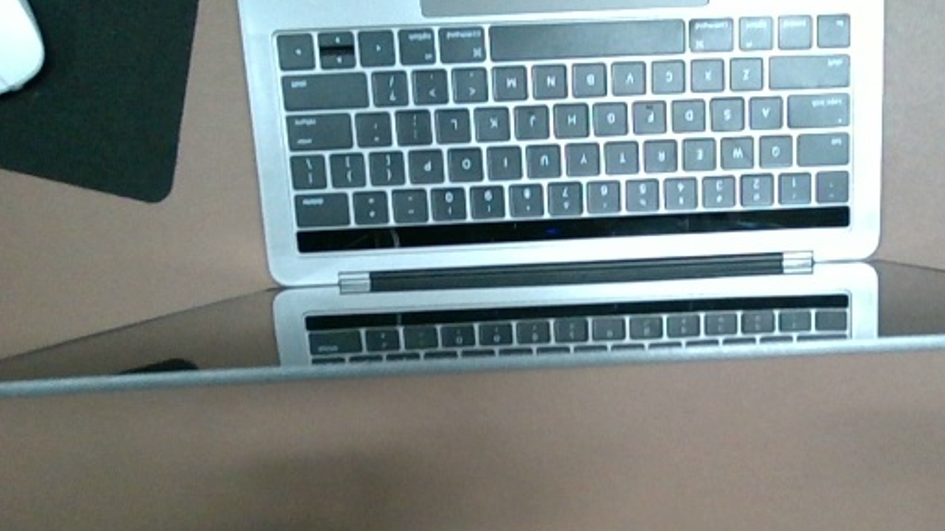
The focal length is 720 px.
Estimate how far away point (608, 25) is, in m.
0.338
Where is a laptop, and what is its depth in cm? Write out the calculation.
Position in the image: (552, 69)
Opposite edges: (247, 76), (880, 76)
Size in the image = 880 - 247 = 633 px
Physical size ≈ 30.3 cm
Depth = focal length × physical size / size in the image = 720 × 30.3 / 633 = 34.5 cm
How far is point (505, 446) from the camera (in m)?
0.377
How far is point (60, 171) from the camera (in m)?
0.345
